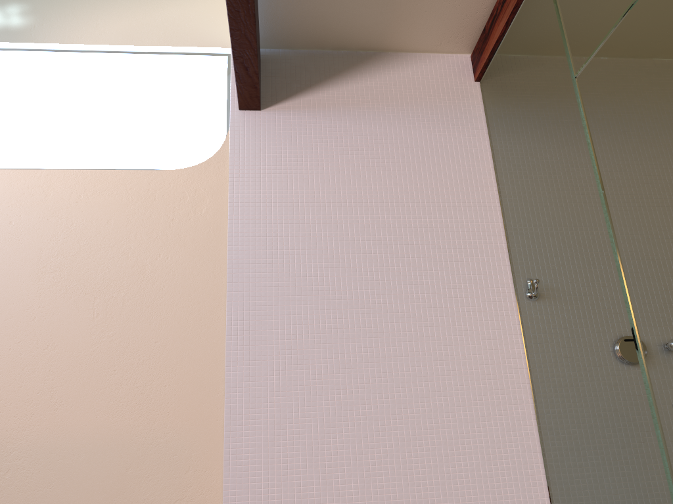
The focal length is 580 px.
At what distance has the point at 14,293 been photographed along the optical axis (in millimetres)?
2021

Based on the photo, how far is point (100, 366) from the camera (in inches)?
77.3

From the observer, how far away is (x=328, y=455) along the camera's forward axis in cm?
194

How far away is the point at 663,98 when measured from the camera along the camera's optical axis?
1.34 m

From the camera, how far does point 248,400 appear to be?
1.97 meters

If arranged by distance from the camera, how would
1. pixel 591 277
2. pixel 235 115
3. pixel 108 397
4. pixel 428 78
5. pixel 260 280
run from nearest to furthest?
pixel 591 277 → pixel 108 397 → pixel 260 280 → pixel 235 115 → pixel 428 78

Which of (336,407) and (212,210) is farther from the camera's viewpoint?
(212,210)

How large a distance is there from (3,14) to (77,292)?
1.35m

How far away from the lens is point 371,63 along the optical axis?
8.35ft

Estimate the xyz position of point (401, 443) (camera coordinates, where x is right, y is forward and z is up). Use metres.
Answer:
(0.22, 1.97, -0.57)

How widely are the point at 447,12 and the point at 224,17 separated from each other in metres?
0.97

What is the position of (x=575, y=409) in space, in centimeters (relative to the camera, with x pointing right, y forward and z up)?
(72, 176, -41)

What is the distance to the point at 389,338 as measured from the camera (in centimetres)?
208

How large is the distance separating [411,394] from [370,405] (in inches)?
5.9

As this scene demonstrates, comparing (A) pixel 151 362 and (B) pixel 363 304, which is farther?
(B) pixel 363 304

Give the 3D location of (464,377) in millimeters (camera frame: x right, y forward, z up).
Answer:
(455, 2063, -361)

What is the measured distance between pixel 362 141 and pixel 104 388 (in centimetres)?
135

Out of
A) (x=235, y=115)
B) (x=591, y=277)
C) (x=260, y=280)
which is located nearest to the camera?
(x=591, y=277)

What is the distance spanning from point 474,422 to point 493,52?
4.84 ft

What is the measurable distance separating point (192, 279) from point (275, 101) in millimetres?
850

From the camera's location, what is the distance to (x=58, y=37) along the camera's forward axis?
96.6 inches

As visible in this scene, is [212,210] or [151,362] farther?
[212,210]

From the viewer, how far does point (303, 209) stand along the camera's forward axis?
2234mm
